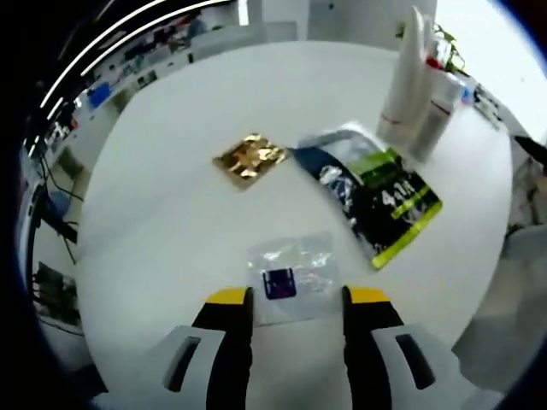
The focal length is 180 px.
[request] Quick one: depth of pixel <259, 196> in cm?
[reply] Approximately 16.3 centimetres.
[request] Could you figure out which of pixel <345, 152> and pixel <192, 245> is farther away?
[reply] Probably pixel <345, 152>.
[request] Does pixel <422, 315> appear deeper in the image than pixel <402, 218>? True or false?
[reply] False
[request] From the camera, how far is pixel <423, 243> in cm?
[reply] About 13.7 centimetres from the camera.
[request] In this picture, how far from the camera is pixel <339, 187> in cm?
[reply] Around 16.2 centimetres.
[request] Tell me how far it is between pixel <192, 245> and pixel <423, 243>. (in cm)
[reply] Roughly 21.2 centimetres in a straight line.
